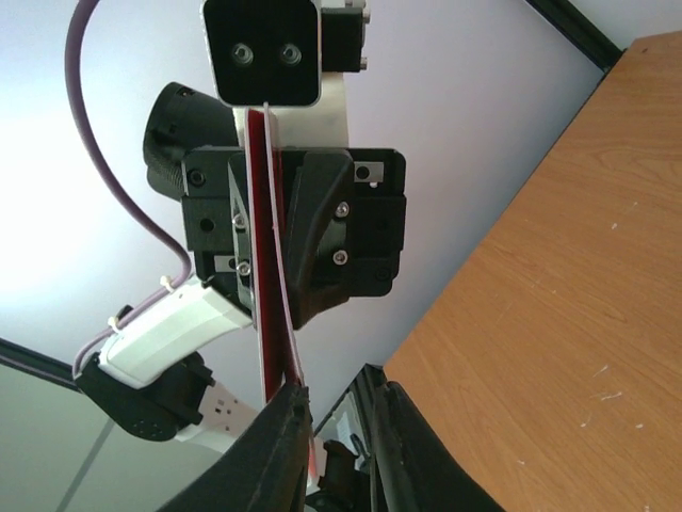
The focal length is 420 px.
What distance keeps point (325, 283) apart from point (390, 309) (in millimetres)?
709

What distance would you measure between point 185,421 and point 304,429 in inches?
16.60

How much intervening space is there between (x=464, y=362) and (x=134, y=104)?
0.64 metres

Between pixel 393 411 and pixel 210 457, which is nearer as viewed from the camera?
pixel 393 411

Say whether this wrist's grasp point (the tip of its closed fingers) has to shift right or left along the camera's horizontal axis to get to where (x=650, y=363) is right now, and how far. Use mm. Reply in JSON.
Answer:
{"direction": "right", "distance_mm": 298}

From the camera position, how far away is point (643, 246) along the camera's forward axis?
1.521 feet

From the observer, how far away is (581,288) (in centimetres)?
50.8

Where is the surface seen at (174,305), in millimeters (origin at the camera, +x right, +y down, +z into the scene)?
(-138, 43, 346)

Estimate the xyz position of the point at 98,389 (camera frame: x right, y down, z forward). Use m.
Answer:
(-0.234, 0.132, 0.400)

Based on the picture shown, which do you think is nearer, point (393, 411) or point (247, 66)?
point (393, 411)

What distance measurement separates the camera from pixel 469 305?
26.77 inches

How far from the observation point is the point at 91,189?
0.68m

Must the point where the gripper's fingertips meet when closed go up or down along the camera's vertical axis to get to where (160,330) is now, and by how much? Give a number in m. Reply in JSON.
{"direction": "down", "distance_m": 0.034}

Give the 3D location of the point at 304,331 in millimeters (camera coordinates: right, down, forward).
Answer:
(-75, 159, 860)

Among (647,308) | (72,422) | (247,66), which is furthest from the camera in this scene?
(72,422)

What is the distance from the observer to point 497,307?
2.034ft

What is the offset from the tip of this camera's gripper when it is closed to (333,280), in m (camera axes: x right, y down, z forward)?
(-0.005, -0.022, 0.082)

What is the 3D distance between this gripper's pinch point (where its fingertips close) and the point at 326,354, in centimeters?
81.1

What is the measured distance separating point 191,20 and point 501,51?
50.8 centimetres

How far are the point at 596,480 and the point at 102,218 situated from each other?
0.77 m

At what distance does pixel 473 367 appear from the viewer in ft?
1.97

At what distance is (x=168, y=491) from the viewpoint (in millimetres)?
1003

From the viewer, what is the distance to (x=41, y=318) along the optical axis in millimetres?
750

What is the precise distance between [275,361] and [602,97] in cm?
73.6

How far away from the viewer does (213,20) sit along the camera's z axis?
0.482ft

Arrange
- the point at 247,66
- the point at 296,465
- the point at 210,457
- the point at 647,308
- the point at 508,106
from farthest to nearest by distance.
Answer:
the point at 210,457, the point at 508,106, the point at 647,308, the point at 247,66, the point at 296,465

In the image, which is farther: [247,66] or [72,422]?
[72,422]
